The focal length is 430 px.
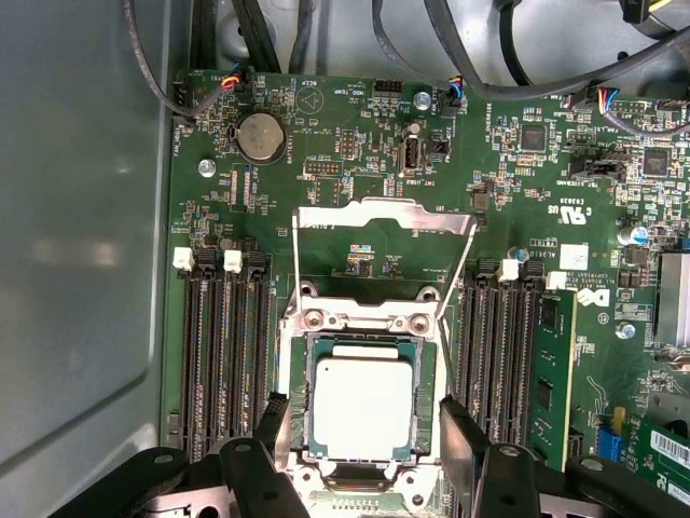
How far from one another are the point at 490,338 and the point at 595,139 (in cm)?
10.4

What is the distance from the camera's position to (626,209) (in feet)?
0.647

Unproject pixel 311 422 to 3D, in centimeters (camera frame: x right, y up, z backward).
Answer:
(-1.4, -7.0, -19.1)

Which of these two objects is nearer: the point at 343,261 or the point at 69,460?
the point at 69,460

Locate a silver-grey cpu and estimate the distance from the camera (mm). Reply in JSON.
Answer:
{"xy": [361, 401], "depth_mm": 187}

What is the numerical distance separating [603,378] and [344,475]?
12.9 centimetres

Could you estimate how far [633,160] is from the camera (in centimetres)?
19.7

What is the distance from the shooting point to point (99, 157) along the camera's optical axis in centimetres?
14.0

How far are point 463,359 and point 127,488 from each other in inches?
5.78

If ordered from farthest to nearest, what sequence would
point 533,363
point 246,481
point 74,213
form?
point 533,363
point 74,213
point 246,481

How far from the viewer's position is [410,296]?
0.196 meters

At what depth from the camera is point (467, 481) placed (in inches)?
4.32

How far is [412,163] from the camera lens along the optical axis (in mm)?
181

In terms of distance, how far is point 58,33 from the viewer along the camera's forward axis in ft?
0.383

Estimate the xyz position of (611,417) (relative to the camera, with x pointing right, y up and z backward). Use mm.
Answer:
(127, -71, -199)

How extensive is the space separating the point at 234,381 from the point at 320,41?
16.6 centimetres

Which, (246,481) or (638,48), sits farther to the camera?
(638,48)

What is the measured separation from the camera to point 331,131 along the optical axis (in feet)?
0.633

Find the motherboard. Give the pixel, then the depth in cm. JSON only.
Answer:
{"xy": [356, 162], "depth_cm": 19.3}
